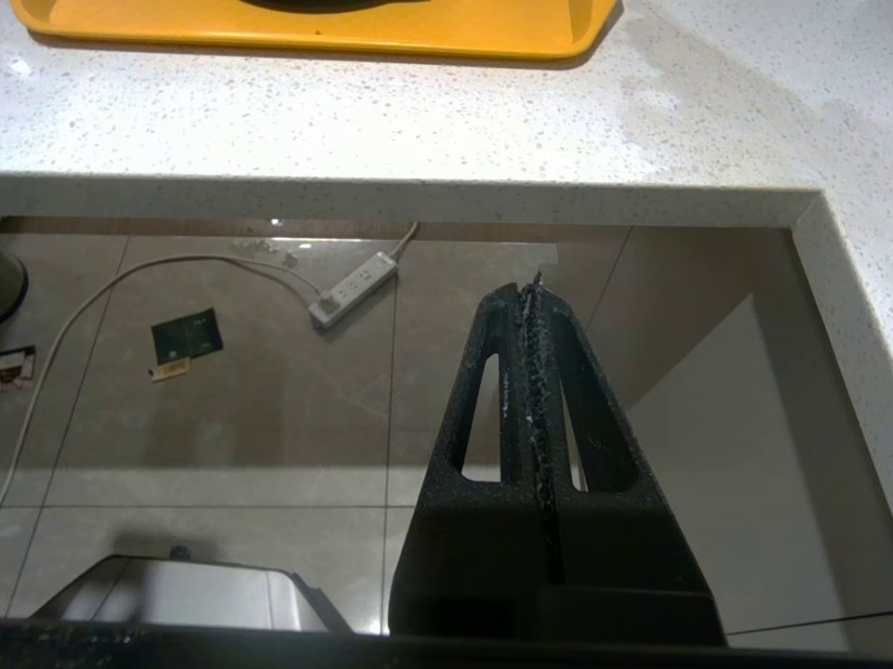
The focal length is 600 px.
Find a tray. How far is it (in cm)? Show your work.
Position in the image: (493, 29)
Edges: (31, 29), (600, 29)
Span in pixels = 600 - 31 = 569 px
Physical span: about 36.7 cm
Depth = focal length * physical span / span in pixels = 600 * 36.7 / 569 = 38.7 cm
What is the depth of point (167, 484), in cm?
107.6
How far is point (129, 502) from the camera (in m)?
1.056
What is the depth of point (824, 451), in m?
0.397
